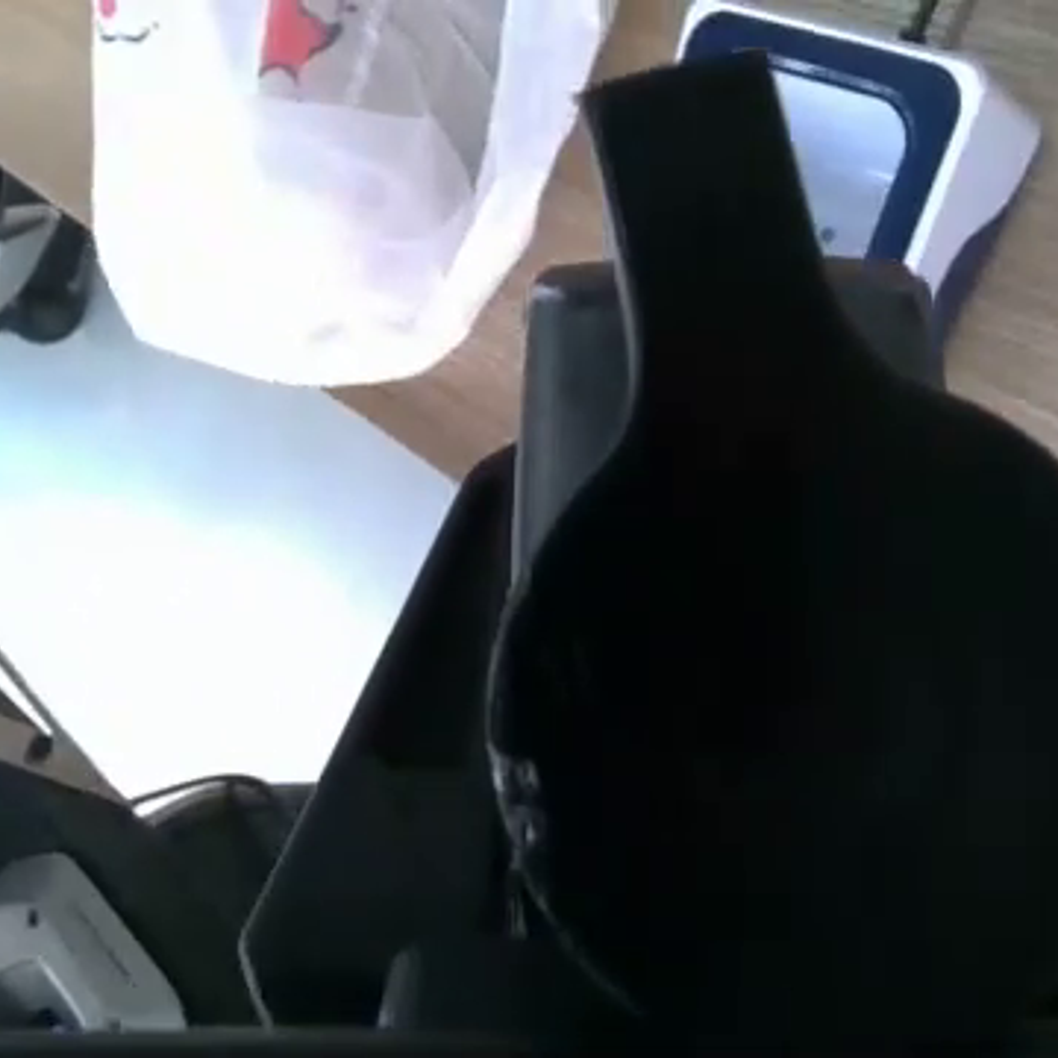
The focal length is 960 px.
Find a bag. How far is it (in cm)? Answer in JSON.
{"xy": [330, 133], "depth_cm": 40.2}
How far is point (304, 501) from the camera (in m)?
1.52
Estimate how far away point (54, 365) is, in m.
1.89
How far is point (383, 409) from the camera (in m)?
0.45
